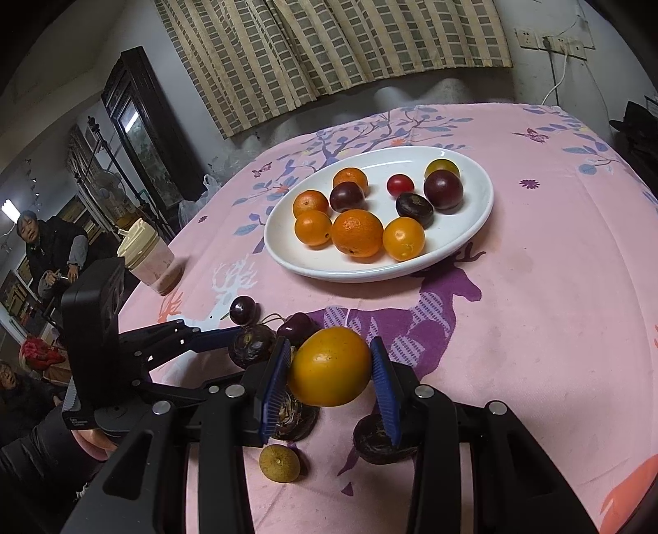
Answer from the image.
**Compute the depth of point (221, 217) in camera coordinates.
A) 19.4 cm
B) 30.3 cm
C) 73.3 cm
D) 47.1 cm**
D)

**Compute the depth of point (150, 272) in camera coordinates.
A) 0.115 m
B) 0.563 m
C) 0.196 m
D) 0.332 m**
D)

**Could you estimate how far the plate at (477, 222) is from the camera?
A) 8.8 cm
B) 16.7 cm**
B)

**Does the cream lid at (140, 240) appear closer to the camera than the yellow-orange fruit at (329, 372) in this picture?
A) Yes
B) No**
B)

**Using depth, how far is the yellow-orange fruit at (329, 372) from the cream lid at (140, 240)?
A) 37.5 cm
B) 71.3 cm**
A)

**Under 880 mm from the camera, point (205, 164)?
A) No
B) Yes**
A)

